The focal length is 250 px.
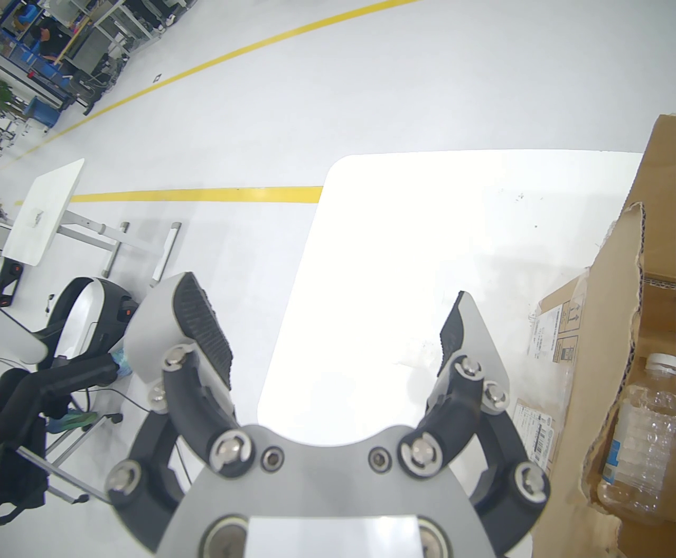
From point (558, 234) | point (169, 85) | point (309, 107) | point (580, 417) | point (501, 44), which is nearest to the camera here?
point (580, 417)

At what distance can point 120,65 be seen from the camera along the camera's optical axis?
11.347 ft

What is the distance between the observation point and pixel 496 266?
0.386m

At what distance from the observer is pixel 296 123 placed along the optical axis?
5.180 feet

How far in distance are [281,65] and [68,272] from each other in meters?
2.622

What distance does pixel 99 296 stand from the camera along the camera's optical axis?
145.3 cm

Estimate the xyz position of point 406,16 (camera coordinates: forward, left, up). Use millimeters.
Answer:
(1490, -495, 1699)

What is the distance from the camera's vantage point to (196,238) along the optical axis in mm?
1627

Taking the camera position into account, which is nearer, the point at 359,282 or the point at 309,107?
the point at 359,282

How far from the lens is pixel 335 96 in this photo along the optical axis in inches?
59.72

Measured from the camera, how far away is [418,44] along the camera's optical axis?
1.390m

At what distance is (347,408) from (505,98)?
1.486 meters

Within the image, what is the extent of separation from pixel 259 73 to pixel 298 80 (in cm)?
47.2

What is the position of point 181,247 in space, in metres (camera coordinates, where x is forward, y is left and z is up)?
(1.657, 0.983, 0.232)

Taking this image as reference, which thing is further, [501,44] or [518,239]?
[501,44]

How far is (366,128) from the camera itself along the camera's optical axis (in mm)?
1350

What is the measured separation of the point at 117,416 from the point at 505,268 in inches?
80.58

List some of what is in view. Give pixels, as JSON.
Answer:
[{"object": "torn box wall", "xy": [600, 352]}, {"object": "small white table", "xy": [45, 211]}]
